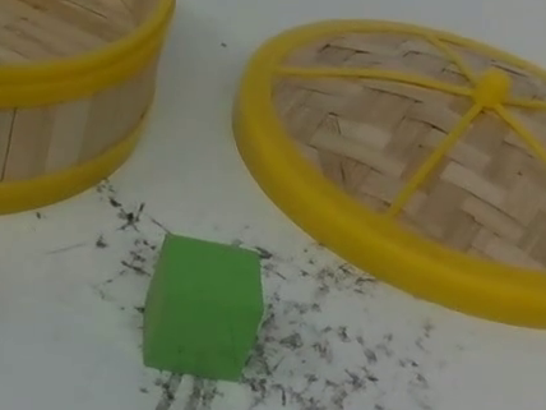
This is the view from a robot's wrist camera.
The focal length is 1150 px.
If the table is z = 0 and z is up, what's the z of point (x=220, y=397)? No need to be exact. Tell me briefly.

Its height is 0 mm.

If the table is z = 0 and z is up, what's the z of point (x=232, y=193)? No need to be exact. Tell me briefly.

Its height is 0 mm.

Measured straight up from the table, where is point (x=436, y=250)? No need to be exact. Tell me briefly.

Its height is 18 mm.

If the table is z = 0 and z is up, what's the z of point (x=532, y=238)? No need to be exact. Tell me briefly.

It's 23 mm up.

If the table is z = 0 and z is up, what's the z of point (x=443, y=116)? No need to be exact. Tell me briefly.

It's 34 mm up.

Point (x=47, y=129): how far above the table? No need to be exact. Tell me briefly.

Its height is 37 mm.

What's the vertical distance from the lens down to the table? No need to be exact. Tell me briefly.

It's 280 mm up.

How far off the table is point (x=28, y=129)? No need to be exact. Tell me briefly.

Its height is 39 mm.

